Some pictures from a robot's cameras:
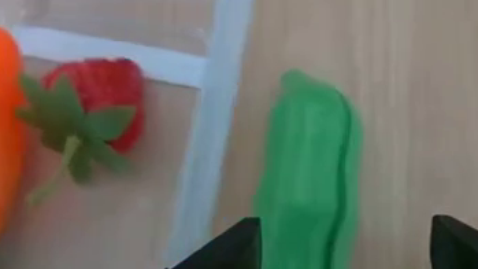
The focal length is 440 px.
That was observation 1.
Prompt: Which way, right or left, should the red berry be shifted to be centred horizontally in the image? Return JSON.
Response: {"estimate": "right"}

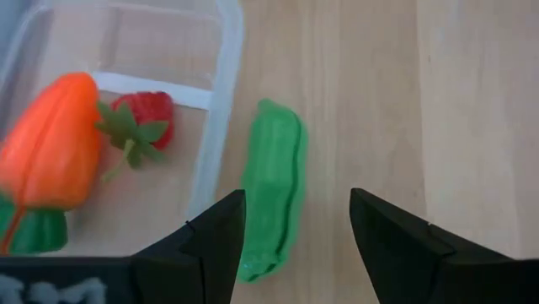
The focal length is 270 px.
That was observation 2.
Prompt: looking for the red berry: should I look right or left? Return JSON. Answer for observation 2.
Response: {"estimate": "left"}

